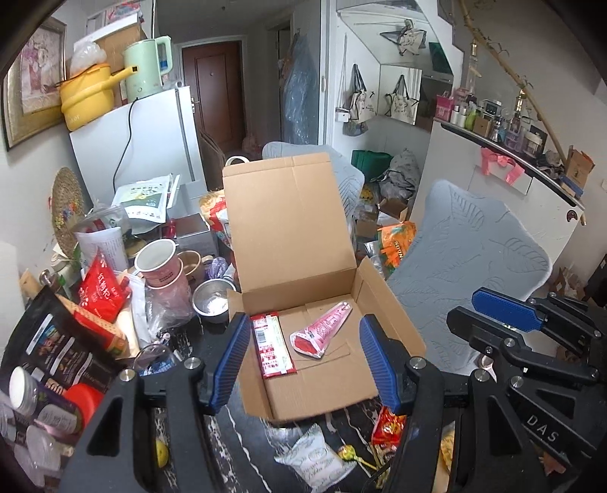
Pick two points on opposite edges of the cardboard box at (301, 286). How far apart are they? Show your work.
Physical size ≈ 26.7 cm
Opposite edges: (228, 297), (380, 276)
Size in pixels = sqrt((380 - 228)^2 + (297 - 276)^2) = 153 px
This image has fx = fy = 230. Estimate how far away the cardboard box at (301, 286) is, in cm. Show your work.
Depth = focal length * physical size / size in pixels = 230 * 26.7 / 153 = 40.1 cm
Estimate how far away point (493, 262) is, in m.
0.48
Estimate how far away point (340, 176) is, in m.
0.60
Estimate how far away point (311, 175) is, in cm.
45.3
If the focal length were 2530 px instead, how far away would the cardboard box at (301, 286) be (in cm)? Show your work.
Depth = focal length * physical size / size in pixels = 2530 * 26.7 / 153 = 441.5 cm
